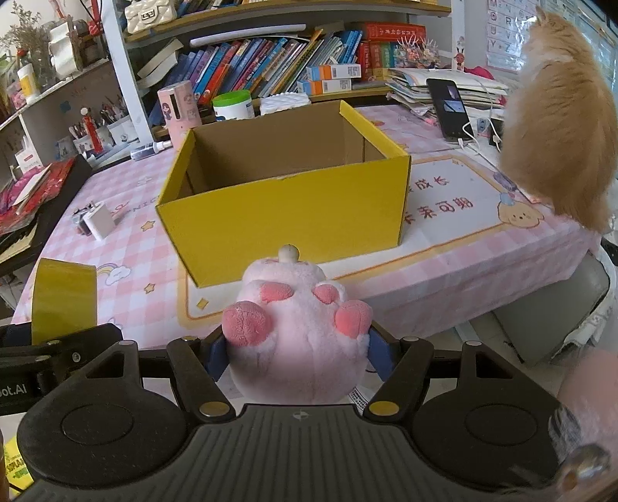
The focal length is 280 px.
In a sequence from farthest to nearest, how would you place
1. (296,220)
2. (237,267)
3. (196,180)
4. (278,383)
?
(196,180) → (237,267) → (296,220) → (278,383)

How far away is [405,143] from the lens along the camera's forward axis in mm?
521

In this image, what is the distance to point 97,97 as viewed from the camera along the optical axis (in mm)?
716

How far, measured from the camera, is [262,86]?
70.4 centimetres

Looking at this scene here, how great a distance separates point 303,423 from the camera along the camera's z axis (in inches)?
2.06

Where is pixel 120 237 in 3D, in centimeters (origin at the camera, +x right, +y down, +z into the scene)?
(-29.0, -3.2, 40.9)

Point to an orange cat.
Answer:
(560, 131)

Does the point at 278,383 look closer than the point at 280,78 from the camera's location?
Yes

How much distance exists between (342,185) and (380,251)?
10.8 cm

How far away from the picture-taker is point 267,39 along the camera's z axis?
61.0 cm

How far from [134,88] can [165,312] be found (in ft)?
1.943

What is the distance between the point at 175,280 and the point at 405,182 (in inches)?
11.06

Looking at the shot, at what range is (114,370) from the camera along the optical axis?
7.0 centimetres

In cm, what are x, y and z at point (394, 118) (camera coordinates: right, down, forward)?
(24.0, -34.2, 62.8)

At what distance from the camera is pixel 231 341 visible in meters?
0.109

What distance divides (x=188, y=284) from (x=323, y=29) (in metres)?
0.729

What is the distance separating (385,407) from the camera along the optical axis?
0.057m

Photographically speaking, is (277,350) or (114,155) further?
(114,155)

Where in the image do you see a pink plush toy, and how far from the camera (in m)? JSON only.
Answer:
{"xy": [297, 340], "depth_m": 0.110}
